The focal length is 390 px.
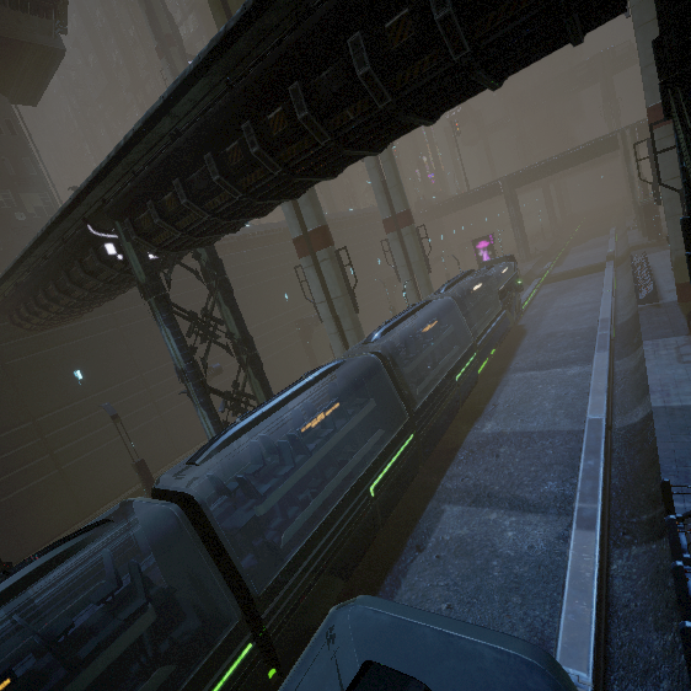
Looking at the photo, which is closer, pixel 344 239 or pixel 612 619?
pixel 612 619

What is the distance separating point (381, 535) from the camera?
1352cm

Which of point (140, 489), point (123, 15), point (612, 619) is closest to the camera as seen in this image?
point (612, 619)

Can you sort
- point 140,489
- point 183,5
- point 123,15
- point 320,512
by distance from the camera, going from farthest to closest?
point 123,15
point 183,5
point 140,489
point 320,512

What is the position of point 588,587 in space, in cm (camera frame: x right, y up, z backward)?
(534, -533, -867)

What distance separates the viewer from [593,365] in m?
19.1

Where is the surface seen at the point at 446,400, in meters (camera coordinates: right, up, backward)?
(4.38, -2.40, -17.14)

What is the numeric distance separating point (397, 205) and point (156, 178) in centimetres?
2110

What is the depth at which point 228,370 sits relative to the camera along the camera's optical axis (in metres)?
29.5

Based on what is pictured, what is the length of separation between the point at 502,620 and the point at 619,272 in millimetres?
38049

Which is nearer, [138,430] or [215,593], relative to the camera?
[215,593]

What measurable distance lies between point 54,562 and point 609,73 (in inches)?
4272

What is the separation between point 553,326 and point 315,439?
23.4 m

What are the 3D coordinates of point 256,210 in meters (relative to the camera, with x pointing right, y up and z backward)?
(-2.51, 3.76, -11.06)

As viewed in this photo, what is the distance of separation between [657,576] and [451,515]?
5.73 meters

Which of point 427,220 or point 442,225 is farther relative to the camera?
point 442,225

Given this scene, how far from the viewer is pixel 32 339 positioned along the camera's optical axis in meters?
20.2

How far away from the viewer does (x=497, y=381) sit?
22.9 metres

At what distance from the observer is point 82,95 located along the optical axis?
7237 centimetres

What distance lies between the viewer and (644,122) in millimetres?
45523

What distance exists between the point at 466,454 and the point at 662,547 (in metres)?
7.92

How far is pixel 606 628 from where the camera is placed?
330 inches

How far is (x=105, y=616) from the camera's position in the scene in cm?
739
